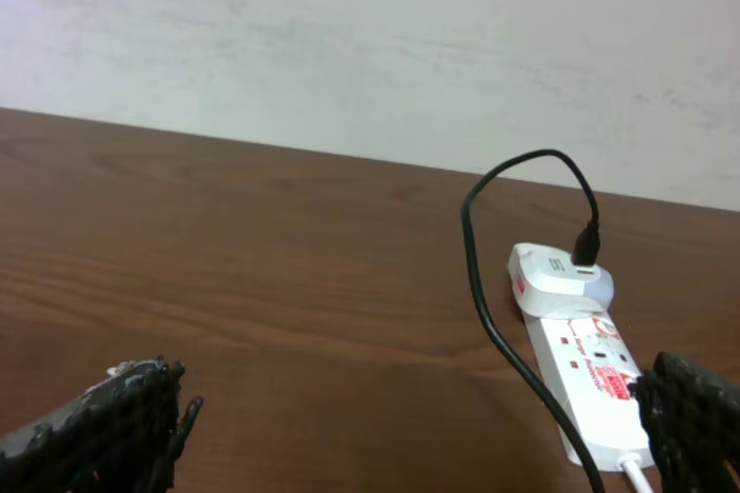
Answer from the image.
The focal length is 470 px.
The white adapter at column 563, row 291 sits 0.267 m from the gripper's fingertips.
